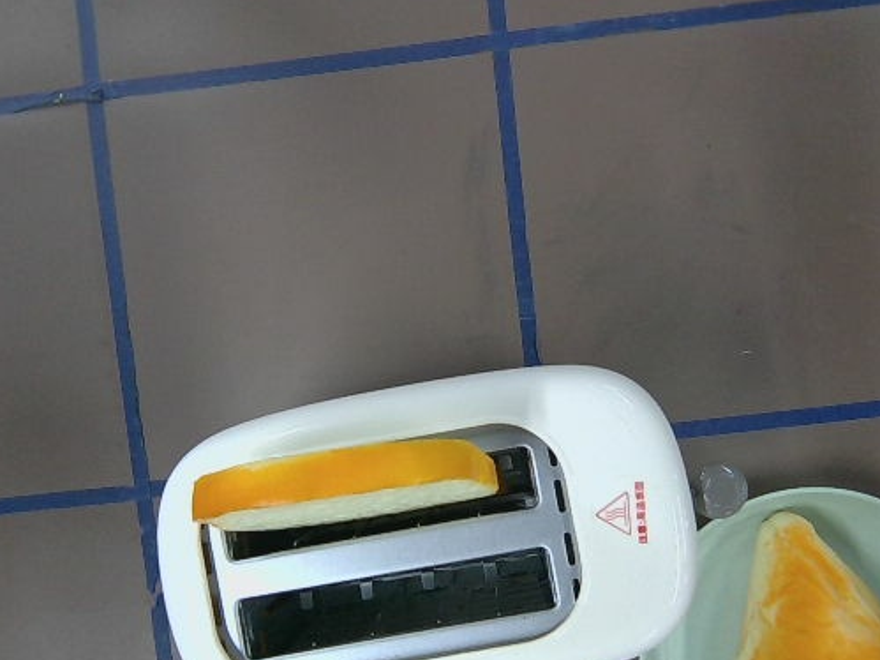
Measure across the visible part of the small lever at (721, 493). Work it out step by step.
Real size ≈ 2.2 cm
Edges: (721, 465), (721, 517)
Apparent size = 517 − 465 = 52 px
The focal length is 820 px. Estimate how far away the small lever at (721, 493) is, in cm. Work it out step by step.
Distance from the camera = focal length × real size / apparent size = 820 × 2.2 / 52 = 34.7 cm
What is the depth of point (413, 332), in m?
0.485
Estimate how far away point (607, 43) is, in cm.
47.2
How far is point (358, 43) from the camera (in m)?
0.475
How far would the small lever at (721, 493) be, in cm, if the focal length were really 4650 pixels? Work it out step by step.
Distance from the camera = focal length × real size / apparent size = 4650 × 2.2 / 52 = 196.7 cm
